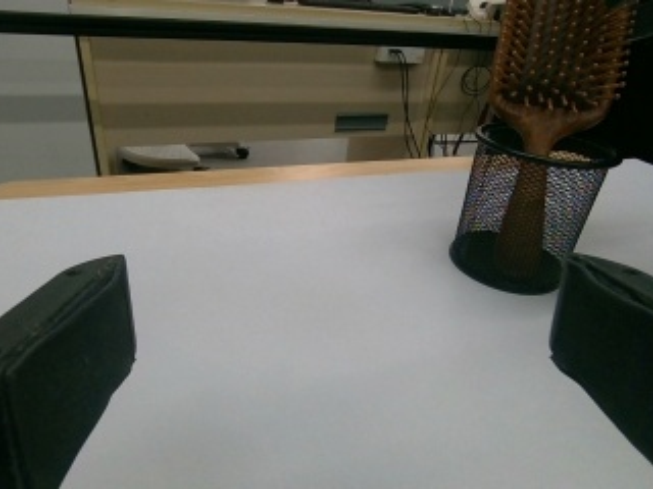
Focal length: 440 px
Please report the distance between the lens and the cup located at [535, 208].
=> 28.8 cm
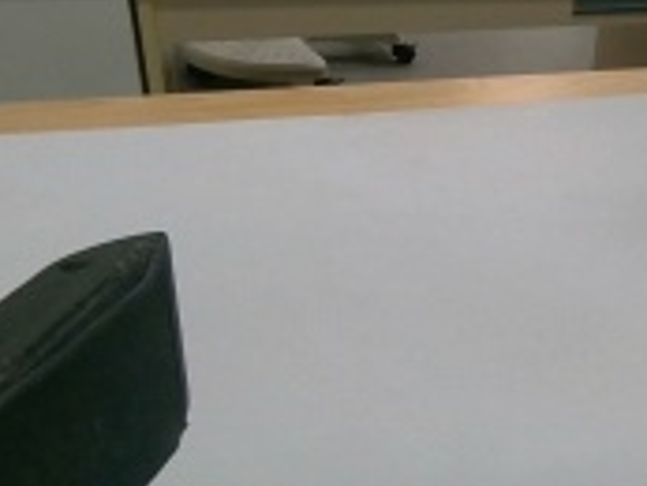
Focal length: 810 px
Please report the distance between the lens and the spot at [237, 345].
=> 27.5 cm
